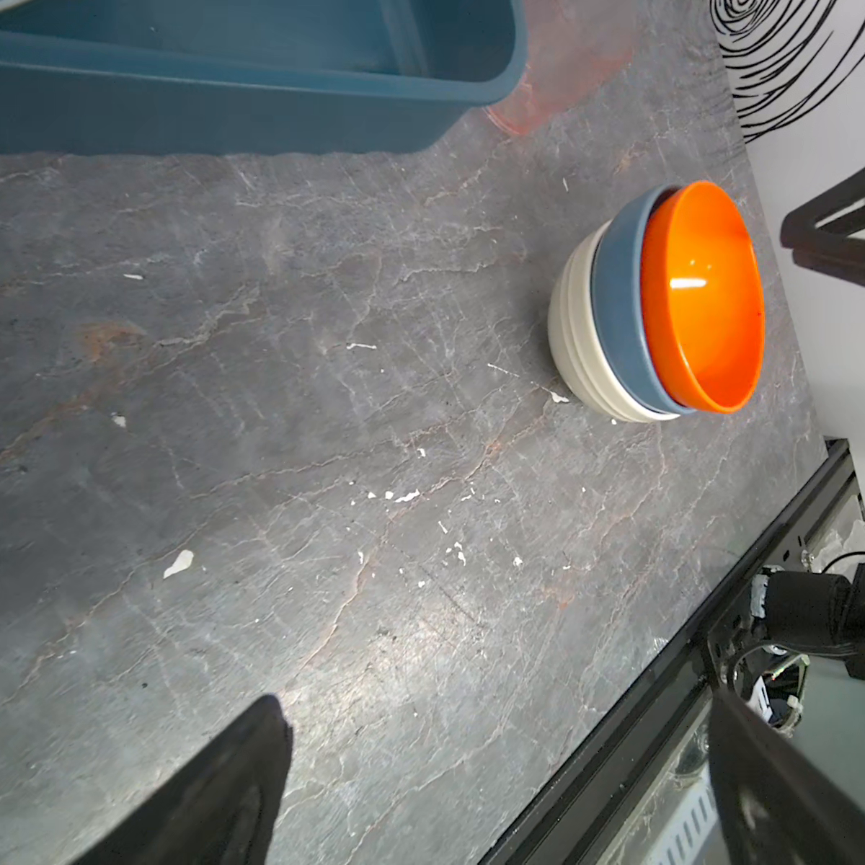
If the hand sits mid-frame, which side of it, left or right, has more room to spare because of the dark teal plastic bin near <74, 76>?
right

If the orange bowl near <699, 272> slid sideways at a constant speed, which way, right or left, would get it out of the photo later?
left

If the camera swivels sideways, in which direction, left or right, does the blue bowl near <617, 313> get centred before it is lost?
right

